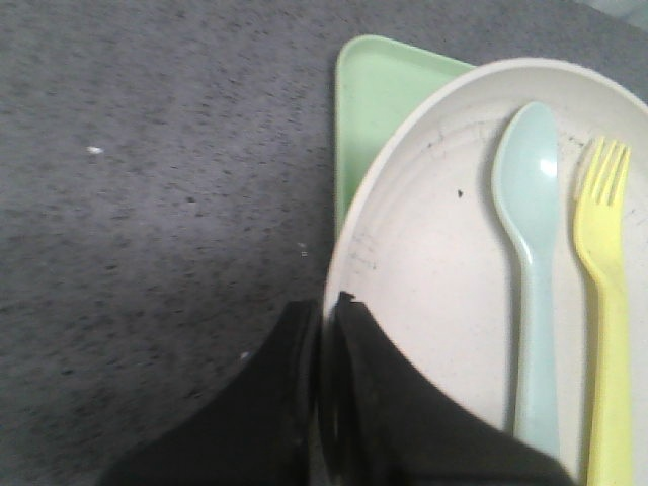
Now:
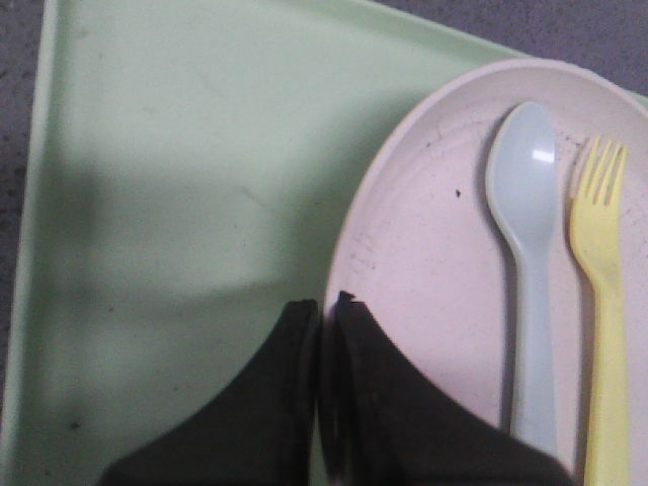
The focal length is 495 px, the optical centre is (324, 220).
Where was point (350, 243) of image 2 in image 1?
moved
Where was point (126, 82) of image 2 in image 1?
[356, 111]
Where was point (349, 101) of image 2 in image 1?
hidden
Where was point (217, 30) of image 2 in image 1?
[392, 86]
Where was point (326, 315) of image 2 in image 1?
on the gripper
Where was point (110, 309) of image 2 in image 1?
hidden
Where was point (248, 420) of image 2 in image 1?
on the gripper
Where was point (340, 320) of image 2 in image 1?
on the gripper
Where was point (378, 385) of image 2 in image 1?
on the gripper
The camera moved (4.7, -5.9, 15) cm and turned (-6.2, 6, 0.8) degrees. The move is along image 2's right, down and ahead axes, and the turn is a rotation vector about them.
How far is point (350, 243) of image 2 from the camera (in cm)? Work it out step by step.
Match in image 1: it moved, so can't triangulate
Depth ≈ 13.7 cm
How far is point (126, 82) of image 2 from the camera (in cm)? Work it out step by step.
Match in image 1: (356, 111)
Lens distortion: small
Corrected for the turn = (356, 111) rotated by (6.2, -6, -0.8) degrees = (302, 53)
Disparity in x = 302 - 126 = 176 px
Pixels from centre = 302 - 324 = -22 px
Depth = (focal length × move right - pixels from centre × move ahead) / disparity = (495 × 4.7 - (-22) × 15) / 176 = (2326.5 - (-330)) / 176 = 2656.5 / 176 = 15.1 cm
